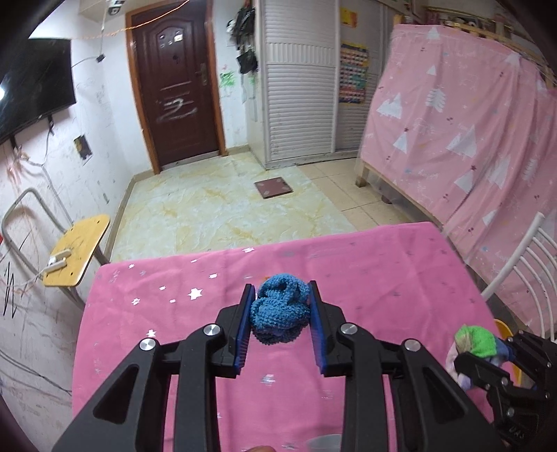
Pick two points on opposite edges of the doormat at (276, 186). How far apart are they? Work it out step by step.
Actual size ≈ 26.2 cm
Opposite edges: (258, 191), (287, 184)
Size in the image = √((287 - 258)² + (191 - 184)²) = 30 px
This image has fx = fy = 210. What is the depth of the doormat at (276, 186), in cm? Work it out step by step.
Depth = focal length × actual size / size in the image = 210 × 26.2 / 30 = 183.4 cm
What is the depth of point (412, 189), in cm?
122.9
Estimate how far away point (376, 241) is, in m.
0.291
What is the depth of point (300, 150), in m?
2.005
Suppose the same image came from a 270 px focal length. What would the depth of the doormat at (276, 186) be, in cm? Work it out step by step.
Depth = focal length × actual size / size in the image = 270 × 26.2 / 30 = 235.8 cm
